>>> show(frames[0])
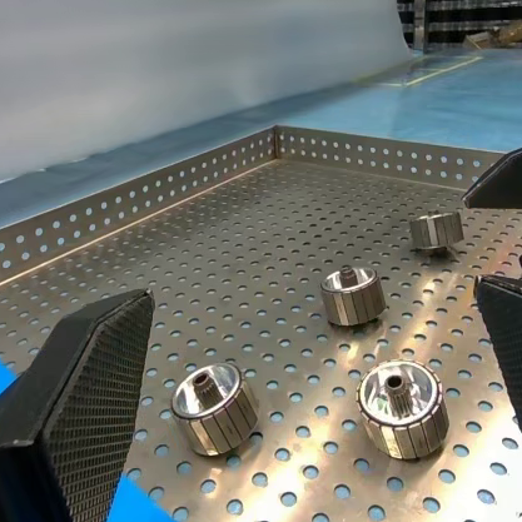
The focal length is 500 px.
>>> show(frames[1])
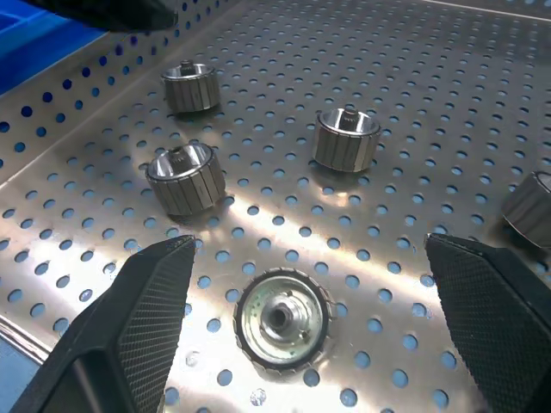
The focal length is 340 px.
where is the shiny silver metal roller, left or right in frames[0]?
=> right
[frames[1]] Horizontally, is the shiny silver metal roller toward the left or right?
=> left
